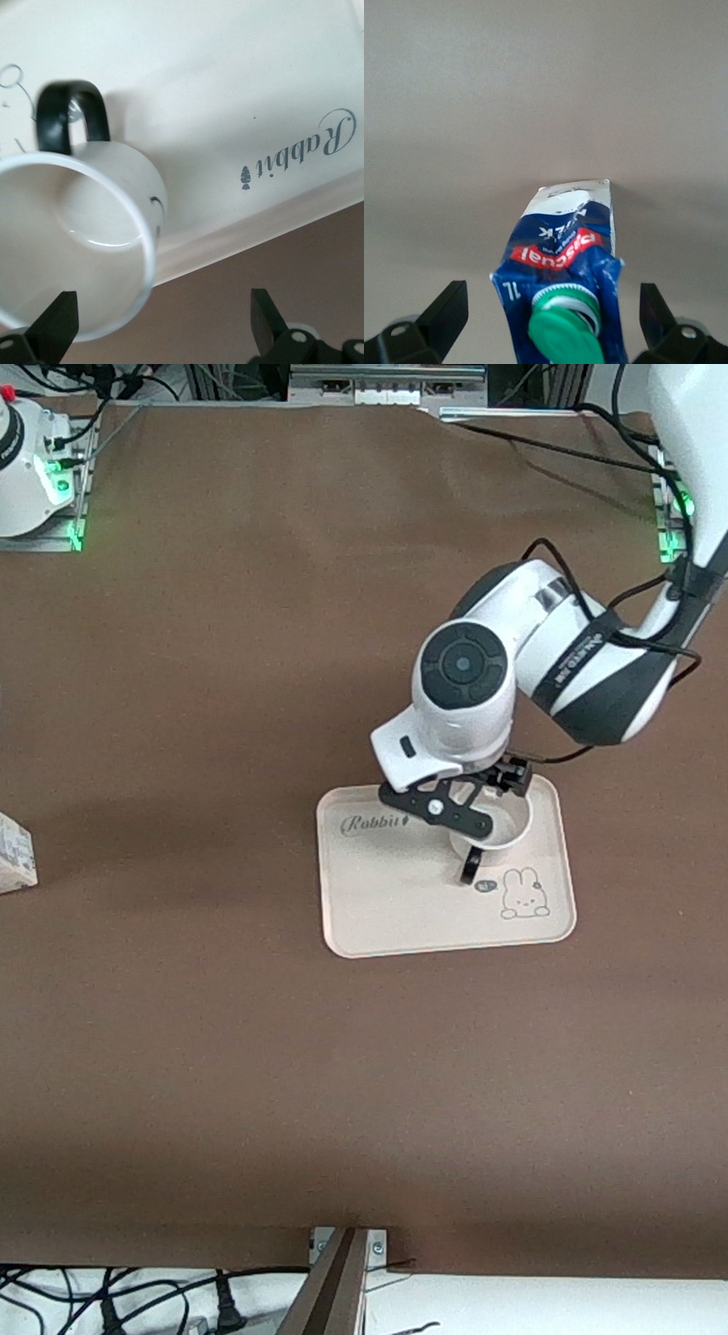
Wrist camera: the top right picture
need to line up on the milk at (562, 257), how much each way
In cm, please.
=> right 0.4 cm; up 2.5 cm
